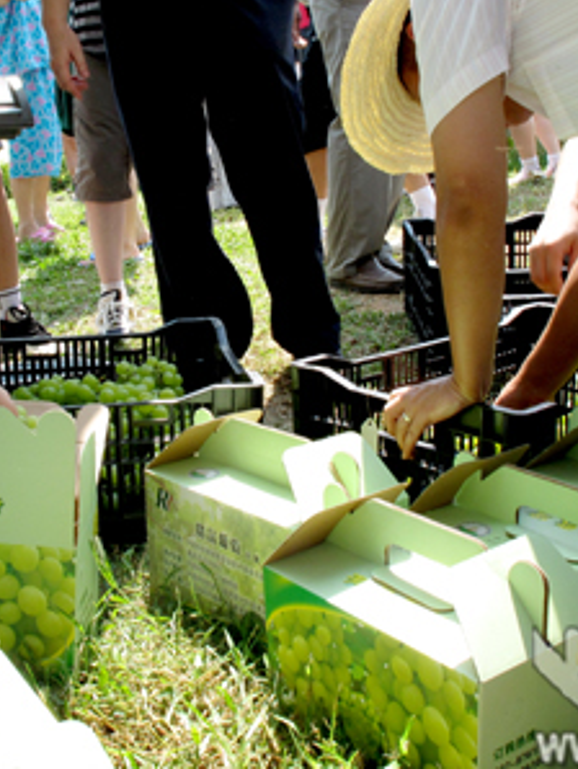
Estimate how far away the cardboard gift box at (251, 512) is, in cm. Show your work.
Endpoints: (145, 491), (400, 491)
Physical size ≈ 35.4 cm
Size in pixels = 400 - 145 = 255 px
Focal length ≈ 1010 px
Depth = focal length · physical size / size in pixels = 1010 · 35.4 / 255 = 140.2 cm
